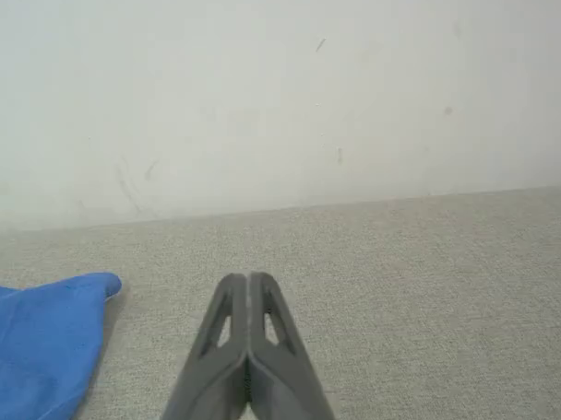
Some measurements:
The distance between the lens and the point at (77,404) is 23.7 cm.
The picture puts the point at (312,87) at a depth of 51.2 cm.
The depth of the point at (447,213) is 42.3 cm.
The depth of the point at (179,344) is 27.8 cm.
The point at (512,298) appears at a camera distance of 30.8 cm.
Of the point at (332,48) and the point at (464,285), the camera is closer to the point at (464,285).
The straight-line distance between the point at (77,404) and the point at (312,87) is 39.2 cm.
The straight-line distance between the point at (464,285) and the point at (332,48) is 29.1 cm.
